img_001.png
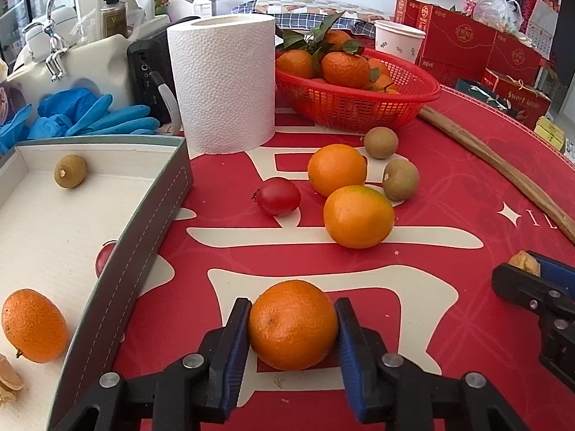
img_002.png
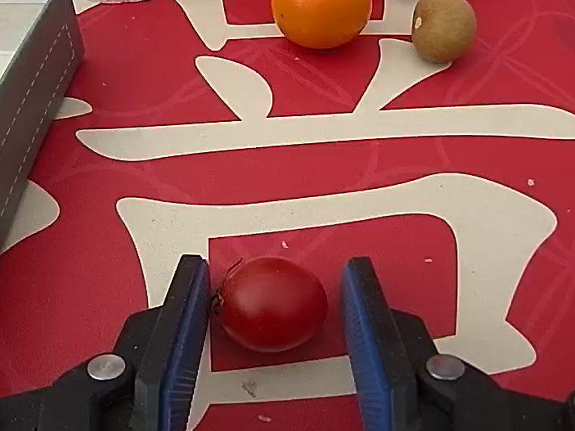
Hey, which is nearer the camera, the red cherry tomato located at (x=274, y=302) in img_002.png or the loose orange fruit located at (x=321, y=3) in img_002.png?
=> the red cherry tomato
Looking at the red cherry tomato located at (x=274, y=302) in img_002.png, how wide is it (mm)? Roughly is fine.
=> 26 mm
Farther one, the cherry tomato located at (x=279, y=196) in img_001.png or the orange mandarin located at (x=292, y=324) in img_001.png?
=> the cherry tomato
